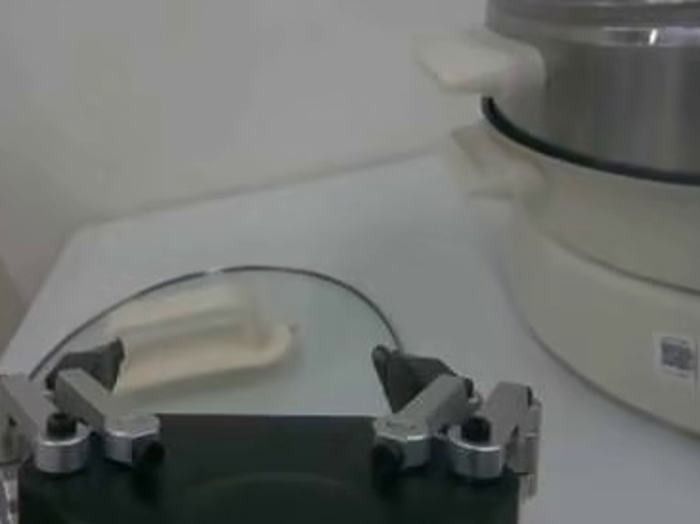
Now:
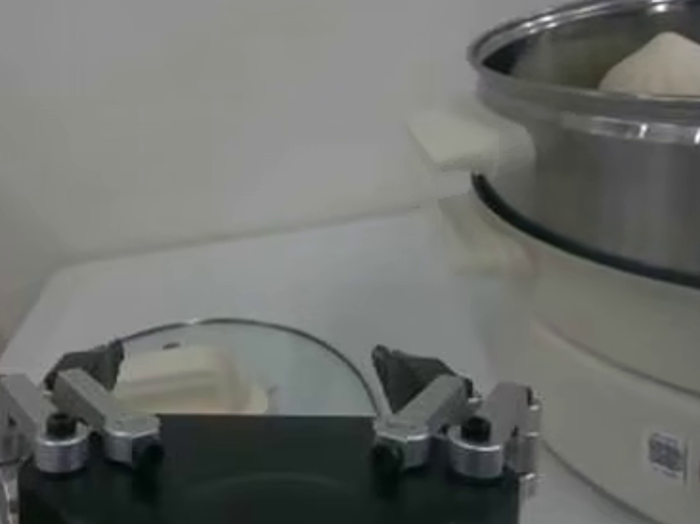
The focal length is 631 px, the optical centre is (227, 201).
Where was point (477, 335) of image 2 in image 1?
[491, 268]
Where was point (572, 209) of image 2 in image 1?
[583, 123]
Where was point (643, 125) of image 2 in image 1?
[653, 31]
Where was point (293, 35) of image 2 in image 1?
out of view
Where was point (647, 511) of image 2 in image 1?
[660, 414]
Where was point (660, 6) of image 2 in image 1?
out of view
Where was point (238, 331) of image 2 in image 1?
[256, 277]
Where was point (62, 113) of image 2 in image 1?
[72, 75]
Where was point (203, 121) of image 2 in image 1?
[212, 76]
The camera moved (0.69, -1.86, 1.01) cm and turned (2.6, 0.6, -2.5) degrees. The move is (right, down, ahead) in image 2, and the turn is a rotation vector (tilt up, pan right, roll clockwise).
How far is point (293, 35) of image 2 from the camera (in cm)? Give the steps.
Match in image 1: out of view, so can't triangulate
Depth ~ 61.6 cm
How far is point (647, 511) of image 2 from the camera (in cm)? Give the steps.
Match in image 1: (660, 414)
Lens distortion: too large to triangulate
Depth ~ 29.1 cm
